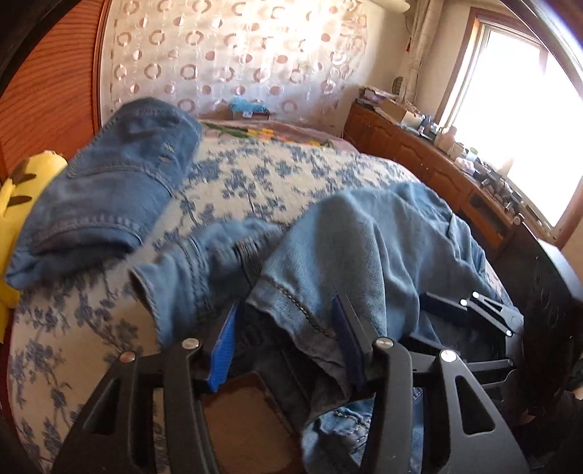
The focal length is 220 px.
How far off is the point at (336, 257) from whoever took this picture in cm?
14.2 centimetres
How far off is the point at (241, 315) from whoever took this picture in cm?
11.0 centimetres
How far off is the point at (252, 369) from whoever took this picture in cm?
10.2 centimetres
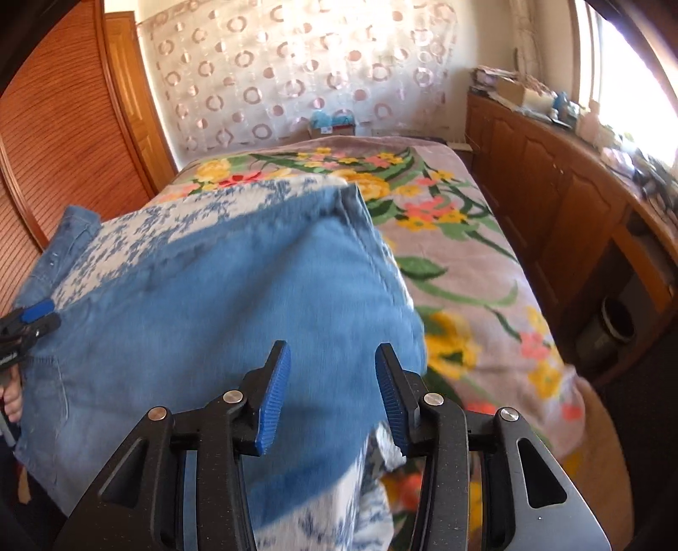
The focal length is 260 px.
How far off is the point at (526, 273) from whoever took this picture in cm?
109.5 centimetres
How far off is the point at (418, 214) from whoever took this picture in cm?
71.3 centimetres
How far off is the point at (458, 140) from whoever took this picture in cm?
164.8 centimetres
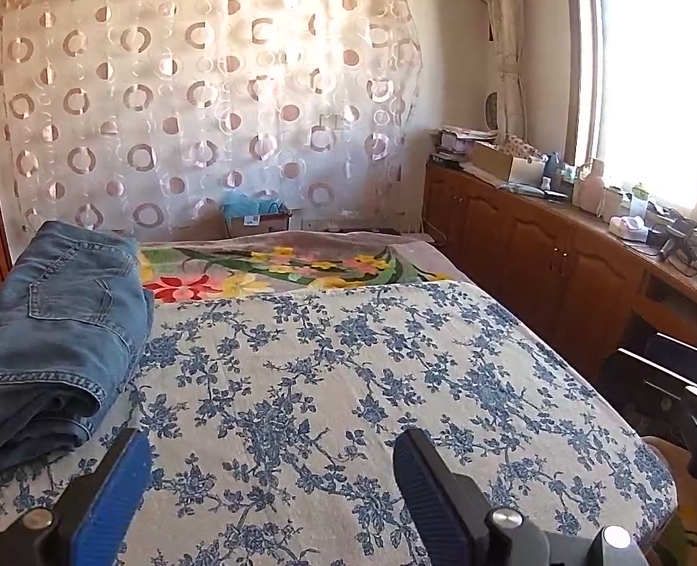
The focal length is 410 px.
How far off is the point at (283, 273) from whoever took this picture in cm?
130.9 centimetres
How far off is the point at (107, 124) from whoever took this picture in cm?
172.1 centimetres
How far off is the point at (210, 409) from whoever took this picture in cm?
34.4 centimetres
